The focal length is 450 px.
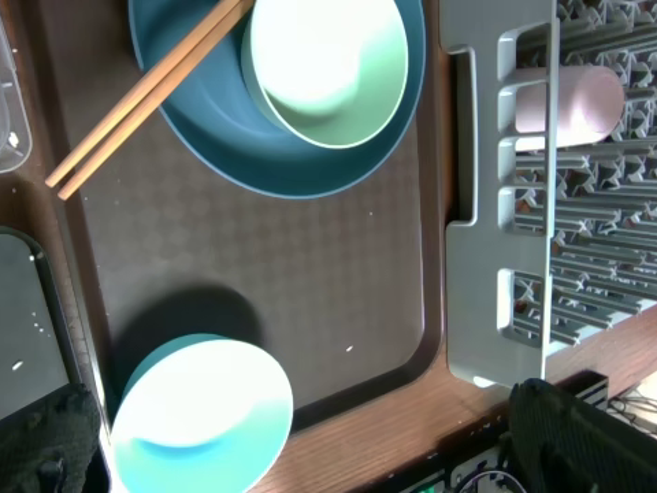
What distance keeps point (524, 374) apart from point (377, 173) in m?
0.22

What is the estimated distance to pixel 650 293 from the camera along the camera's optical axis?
0.49m

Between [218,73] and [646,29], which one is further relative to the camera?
[646,29]

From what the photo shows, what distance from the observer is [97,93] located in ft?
0.85

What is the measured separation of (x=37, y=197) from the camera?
250 mm

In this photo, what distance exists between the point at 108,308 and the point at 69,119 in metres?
0.12

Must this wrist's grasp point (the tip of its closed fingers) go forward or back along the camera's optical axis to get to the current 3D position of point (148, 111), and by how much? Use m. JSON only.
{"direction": "forward", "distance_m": 0.125}

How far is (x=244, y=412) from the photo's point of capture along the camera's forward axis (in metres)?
0.34

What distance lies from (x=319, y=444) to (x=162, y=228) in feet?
0.78

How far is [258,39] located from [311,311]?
208 mm

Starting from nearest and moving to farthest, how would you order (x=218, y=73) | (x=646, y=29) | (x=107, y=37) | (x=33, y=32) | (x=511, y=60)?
(x=33, y=32)
(x=107, y=37)
(x=218, y=73)
(x=511, y=60)
(x=646, y=29)

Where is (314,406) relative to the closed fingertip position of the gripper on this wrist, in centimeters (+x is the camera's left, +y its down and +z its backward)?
(0.6, 10.4, -28.9)

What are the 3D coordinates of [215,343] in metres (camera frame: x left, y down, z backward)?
(0.074, 0.063, -0.285)

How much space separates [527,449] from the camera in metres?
0.09

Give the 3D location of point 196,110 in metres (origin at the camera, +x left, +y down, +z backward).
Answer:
(0.088, -0.090, -0.289)

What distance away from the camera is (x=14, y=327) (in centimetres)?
25.4

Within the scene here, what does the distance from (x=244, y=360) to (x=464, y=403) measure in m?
0.29

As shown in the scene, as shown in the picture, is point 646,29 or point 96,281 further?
point 646,29

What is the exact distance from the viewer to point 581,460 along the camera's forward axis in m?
0.07

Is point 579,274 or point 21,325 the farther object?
point 579,274

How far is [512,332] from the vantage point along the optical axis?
0.40 m

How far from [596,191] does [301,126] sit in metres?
0.39

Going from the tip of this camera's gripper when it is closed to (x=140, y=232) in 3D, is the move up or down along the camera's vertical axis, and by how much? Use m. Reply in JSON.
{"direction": "up", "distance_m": 0.043}

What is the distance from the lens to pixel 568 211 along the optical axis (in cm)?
49.2

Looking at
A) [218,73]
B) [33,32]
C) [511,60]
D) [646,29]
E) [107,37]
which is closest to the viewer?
[33,32]

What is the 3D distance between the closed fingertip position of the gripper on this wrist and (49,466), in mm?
48

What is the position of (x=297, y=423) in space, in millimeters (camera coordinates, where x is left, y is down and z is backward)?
(27, 150, -376)
